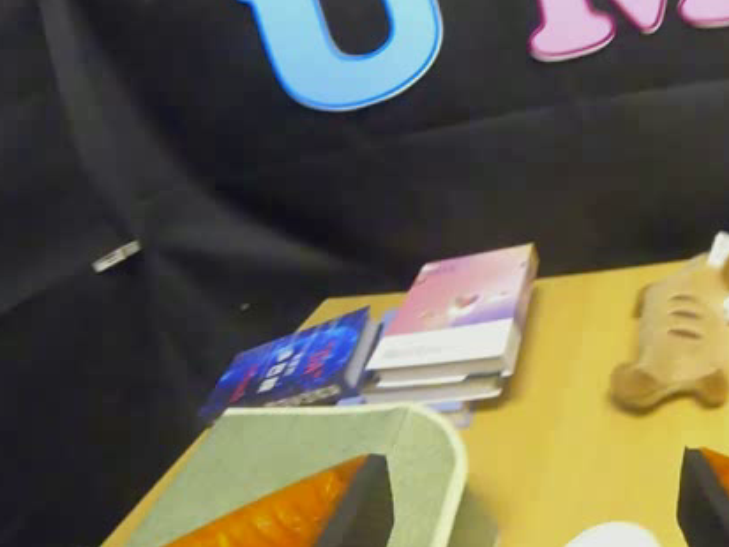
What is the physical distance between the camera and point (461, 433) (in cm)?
58.6

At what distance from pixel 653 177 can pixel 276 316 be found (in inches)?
31.79

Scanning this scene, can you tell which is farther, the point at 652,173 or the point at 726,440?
the point at 652,173

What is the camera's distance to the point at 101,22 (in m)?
1.001

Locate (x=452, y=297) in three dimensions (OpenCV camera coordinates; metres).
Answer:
(0.104, 0.033, 0.689)

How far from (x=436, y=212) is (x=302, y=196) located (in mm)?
251

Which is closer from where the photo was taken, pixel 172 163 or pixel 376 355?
pixel 376 355

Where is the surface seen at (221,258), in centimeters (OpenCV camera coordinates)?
(-29.7, -3.0, 116.8)

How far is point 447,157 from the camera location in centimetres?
86.1

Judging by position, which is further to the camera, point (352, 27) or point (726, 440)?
point (352, 27)

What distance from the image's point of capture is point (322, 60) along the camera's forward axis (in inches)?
33.55

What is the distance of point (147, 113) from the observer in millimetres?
1064

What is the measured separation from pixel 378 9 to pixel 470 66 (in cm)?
17.2

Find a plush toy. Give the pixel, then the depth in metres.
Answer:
(678, 330), 0.497 metres

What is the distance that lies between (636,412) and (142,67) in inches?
41.66

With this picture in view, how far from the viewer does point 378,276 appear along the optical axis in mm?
1060

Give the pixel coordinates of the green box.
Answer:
[428,523]

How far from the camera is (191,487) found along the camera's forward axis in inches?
16.29

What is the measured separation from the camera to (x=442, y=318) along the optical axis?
64.6 cm
